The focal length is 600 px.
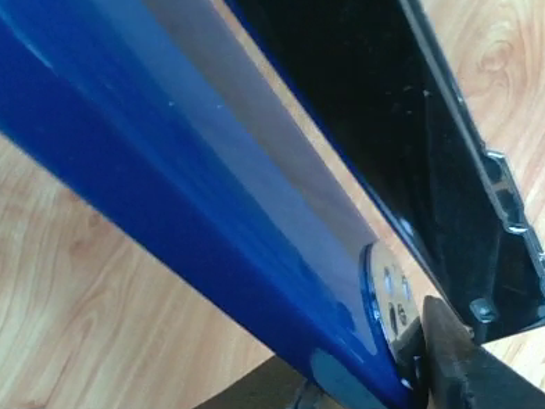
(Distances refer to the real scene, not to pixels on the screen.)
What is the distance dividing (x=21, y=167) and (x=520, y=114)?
191 mm

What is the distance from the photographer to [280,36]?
0.07 meters

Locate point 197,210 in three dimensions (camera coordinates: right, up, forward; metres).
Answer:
(-0.007, -0.001, 0.064)

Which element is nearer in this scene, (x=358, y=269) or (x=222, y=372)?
(x=358, y=269)

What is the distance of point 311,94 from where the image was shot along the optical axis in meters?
0.08

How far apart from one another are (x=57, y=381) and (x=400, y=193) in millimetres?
187

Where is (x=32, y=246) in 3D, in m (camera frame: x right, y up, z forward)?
(-0.083, -0.015, 0.231)

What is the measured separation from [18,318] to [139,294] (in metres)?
0.04

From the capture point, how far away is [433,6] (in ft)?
0.78

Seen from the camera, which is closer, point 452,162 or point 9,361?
point 452,162

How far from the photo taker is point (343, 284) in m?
0.09

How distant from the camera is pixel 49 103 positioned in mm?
55

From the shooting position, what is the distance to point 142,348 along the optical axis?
0.765 feet

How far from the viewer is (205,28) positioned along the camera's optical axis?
79mm

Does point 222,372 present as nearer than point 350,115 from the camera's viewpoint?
No

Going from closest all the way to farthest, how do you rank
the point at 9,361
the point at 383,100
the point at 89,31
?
the point at 89,31, the point at 383,100, the point at 9,361

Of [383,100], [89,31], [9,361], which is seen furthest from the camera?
[9,361]

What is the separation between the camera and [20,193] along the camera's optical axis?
0.23 metres

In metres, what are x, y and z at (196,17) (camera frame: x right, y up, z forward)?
(-0.009, 0.023, 0.077)

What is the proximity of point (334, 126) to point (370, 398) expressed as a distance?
1.66 inches

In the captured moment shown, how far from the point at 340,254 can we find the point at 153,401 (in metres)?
0.17

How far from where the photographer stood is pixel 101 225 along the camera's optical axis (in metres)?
0.23
